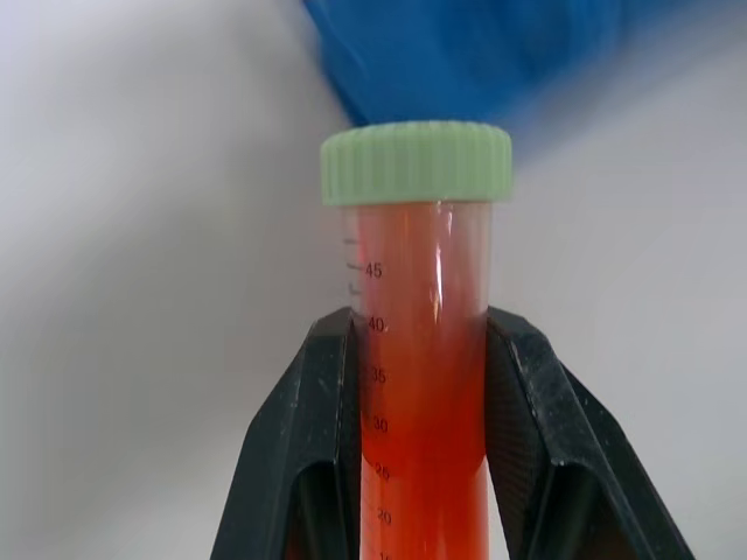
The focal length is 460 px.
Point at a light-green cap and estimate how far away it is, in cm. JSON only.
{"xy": [418, 162], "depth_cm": 7.3}
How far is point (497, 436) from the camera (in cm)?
7.8
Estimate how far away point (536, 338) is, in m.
0.08
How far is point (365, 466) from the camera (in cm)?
8.9
